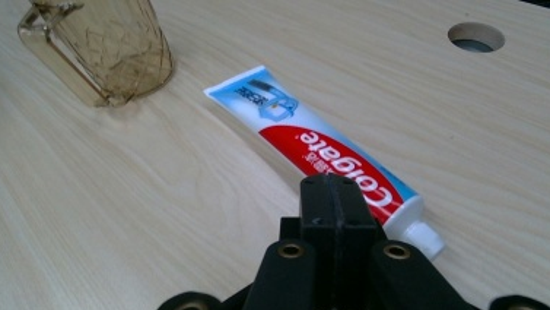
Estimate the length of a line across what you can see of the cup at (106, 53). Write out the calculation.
Actual size ≈ 10.2 cm
Endpoints: (34, 53), (169, 53)
Size in pixels = 169 - 34 = 135 px
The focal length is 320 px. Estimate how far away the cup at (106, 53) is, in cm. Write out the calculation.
Depth = focal length · actual size / size in pixels = 320 · 10.2 / 135 = 24.2 cm
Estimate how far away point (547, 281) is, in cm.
17.2
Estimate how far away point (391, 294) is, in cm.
6.0
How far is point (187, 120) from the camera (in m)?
0.262
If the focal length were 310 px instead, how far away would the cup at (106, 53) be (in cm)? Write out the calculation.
Depth = focal length · actual size / size in pixels = 310 · 10.2 / 135 = 23.4 cm
